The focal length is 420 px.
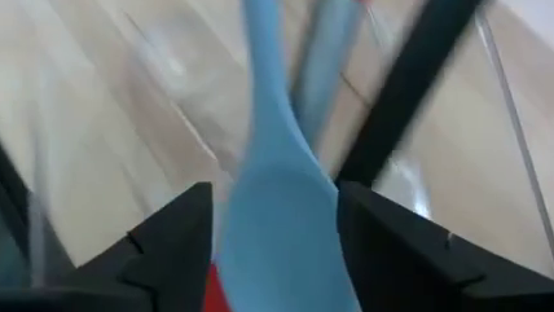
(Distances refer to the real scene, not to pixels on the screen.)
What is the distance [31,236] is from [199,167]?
0.105 meters

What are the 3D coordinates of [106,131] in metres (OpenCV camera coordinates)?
(-0.098, -0.014, 0.237)

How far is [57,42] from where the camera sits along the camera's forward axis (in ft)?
0.814

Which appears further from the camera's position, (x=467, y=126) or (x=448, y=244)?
(x=467, y=126)

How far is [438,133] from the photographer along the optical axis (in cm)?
22.4

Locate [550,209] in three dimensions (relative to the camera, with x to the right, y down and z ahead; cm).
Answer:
(13.2, 2.5, 21.5)

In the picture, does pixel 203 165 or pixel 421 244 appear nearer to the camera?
pixel 421 244

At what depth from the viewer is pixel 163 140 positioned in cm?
23.3

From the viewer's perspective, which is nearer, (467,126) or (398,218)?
(398,218)

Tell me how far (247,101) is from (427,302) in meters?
0.178

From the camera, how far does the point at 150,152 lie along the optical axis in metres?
0.233

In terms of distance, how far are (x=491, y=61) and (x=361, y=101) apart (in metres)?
0.071

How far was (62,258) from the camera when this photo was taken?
0.749 ft

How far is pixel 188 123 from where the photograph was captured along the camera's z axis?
23.3 cm

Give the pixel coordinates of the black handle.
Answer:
(443, 30)

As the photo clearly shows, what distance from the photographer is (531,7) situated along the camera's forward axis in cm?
23.1

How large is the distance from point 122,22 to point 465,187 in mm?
213

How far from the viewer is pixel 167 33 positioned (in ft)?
0.798
